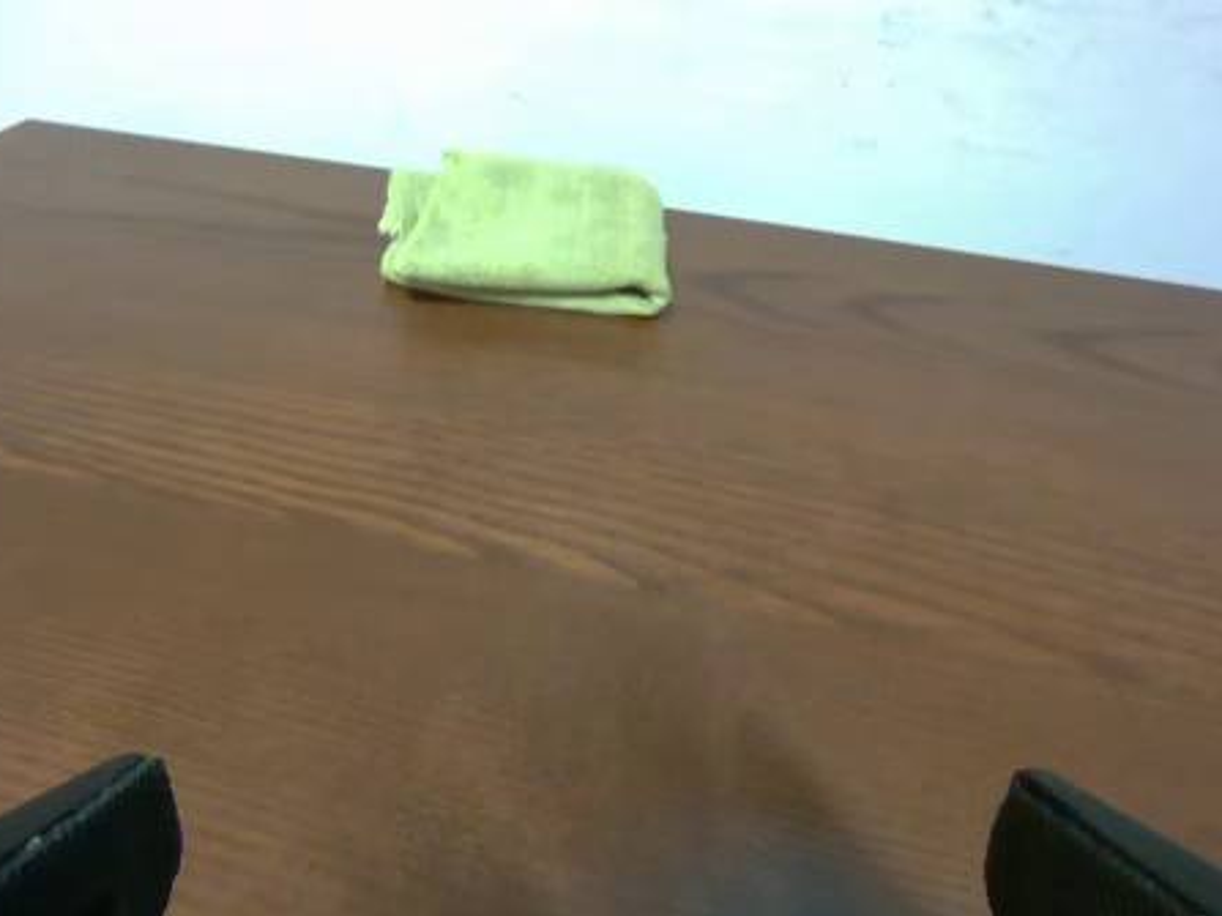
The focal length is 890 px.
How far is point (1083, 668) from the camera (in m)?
0.307
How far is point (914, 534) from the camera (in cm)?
35.6
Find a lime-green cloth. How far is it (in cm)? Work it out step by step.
Location: (520, 231)
Edge pixels: (384, 216), (664, 246)
Size in the image = sqrt((664 - 384)^2 + (246 - 216)^2) = 282 px
Actual size: about 15.7 cm
Distance = focal length * actual size / size in the image = 890 * 15.7 / 282 = 49.5 cm
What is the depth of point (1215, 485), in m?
0.392
